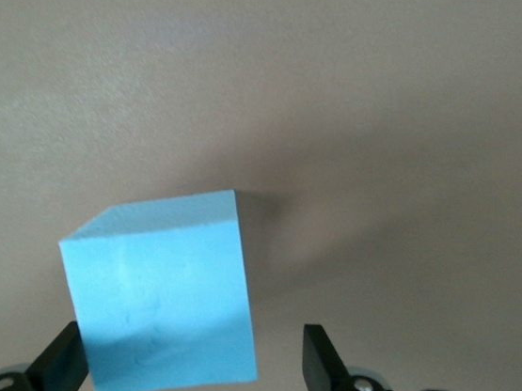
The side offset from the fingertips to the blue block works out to 1.1 centimetres to the left.
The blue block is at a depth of 11.4 centimetres.
